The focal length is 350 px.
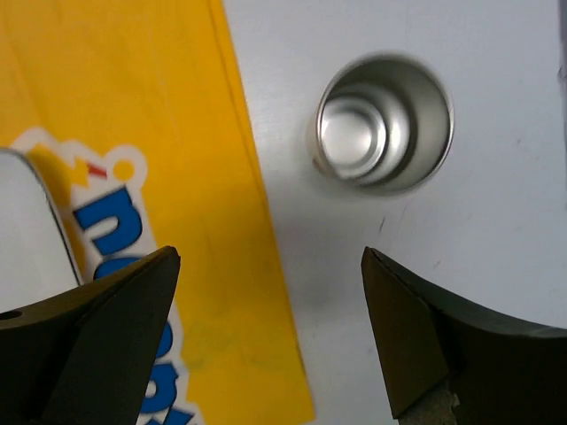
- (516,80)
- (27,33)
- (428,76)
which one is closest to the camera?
(428,76)

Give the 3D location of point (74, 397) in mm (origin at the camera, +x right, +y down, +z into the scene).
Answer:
(-47, 41, 77)

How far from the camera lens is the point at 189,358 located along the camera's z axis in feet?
0.926

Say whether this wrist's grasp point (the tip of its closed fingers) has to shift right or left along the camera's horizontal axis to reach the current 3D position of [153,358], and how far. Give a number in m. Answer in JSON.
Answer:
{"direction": "left", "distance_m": 0.041}

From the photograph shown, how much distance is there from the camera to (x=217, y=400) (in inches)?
11.43

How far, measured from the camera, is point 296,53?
0.256m

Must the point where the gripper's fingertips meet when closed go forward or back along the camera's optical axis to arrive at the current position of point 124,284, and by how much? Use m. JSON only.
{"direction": "back", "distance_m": 0.049}

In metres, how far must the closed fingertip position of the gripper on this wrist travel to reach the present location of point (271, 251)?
0.127

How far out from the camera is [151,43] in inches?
9.63

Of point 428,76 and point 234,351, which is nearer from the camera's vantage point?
point 428,76

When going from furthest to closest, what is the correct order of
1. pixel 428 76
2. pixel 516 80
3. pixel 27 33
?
pixel 516 80, pixel 27 33, pixel 428 76

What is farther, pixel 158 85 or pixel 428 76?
pixel 158 85

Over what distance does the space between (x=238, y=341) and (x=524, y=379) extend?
0.254m

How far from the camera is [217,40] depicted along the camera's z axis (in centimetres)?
24.9

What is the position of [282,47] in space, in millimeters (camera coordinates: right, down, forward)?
(-1, -126, 255)

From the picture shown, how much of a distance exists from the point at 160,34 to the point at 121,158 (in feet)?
0.304

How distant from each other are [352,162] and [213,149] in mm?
107

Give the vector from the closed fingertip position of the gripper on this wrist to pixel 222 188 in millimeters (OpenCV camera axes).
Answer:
(-40, -39, 115)

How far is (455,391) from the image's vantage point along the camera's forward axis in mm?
71

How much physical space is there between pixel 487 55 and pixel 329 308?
0.239m

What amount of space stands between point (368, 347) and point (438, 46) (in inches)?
9.86

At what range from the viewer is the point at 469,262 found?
11.64 inches

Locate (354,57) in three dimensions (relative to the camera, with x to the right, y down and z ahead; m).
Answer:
(0.054, -0.121, 0.261)

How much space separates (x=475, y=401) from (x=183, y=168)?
23.5 centimetres

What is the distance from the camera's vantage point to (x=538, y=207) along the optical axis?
0.294m

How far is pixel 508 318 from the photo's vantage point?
79 millimetres

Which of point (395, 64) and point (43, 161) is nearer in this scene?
point (395, 64)
